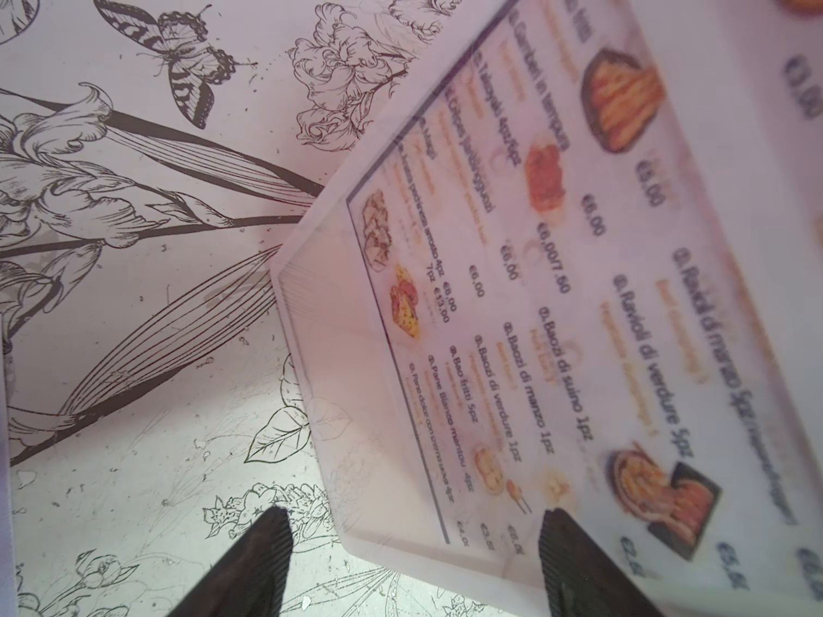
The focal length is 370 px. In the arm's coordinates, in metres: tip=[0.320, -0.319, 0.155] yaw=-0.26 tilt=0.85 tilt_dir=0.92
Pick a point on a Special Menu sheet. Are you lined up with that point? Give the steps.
Special Menu sheet: pixel (594, 397)
Spot straight below the gripper: (334, 484)
Error right in the image ≈ 0.030 m
Error up in the image ≈ 0.029 m
Image right, in the arm's axes = (cos(yaw), sin(yaw)) = (cos(-0.26), sin(-0.26)) = (0.966, -0.257)
Image up, in the arm's axes = (-sin(yaw), cos(yaw)) = (0.257, 0.966)
Move = error right × image right + error up × image up = 0.030 × (0.966, -0.257) + 0.029 × (0.257, 0.966) = (0.036, 0.020) m
Target = tip + move = (0.320, -0.319) + (0.036, 0.020) = (0.356, -0.299) m
Length of the move = √(0.036² + 0.020²) = 0.041 m
Lined up (within 0.02 m)? 0.041 ≥ 0.02, so no
